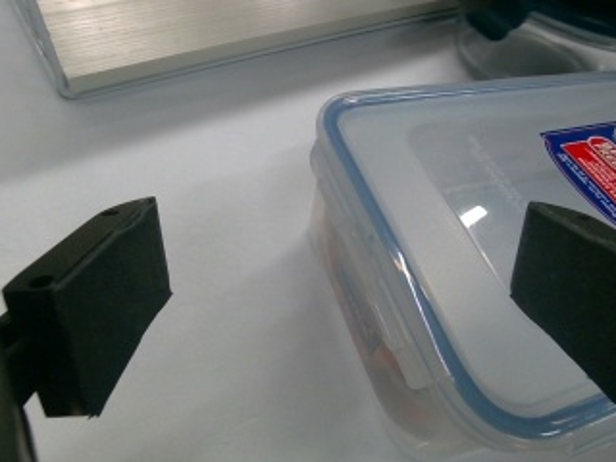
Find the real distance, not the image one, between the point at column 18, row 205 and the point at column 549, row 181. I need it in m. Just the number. 0.215
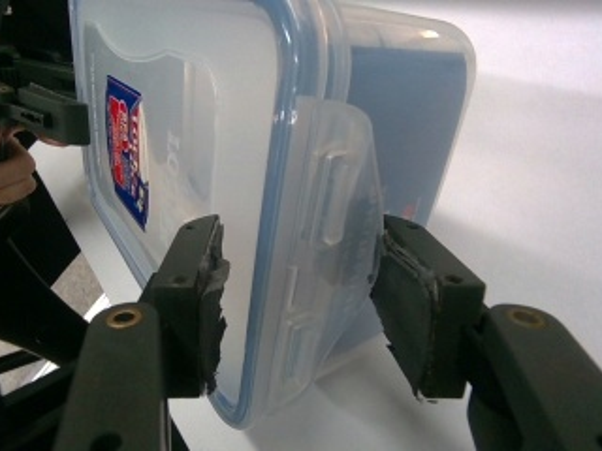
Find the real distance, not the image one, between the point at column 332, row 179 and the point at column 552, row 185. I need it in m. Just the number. 0.119
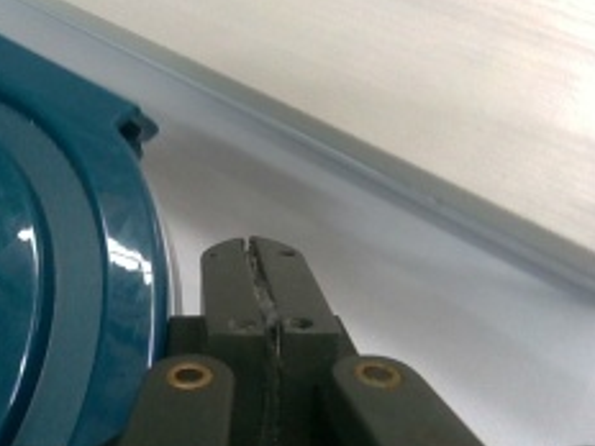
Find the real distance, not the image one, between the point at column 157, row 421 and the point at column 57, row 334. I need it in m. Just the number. 0.039
